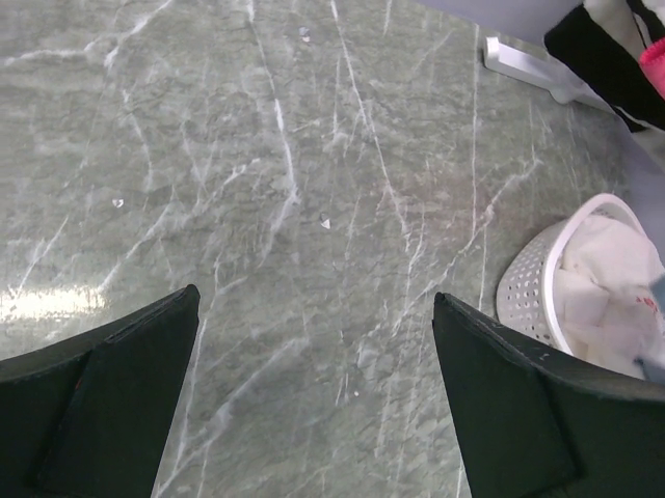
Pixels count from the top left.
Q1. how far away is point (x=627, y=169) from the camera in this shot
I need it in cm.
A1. About 69.5 centimeters

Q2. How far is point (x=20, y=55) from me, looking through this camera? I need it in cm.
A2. About 28.9 centimeters

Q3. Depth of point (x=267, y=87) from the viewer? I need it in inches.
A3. About 15.0 inches

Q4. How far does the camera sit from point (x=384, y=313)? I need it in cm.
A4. About 40.0 centimeters

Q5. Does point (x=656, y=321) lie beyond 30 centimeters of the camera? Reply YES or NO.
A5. YES

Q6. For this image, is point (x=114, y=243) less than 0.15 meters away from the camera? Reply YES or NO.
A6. NO

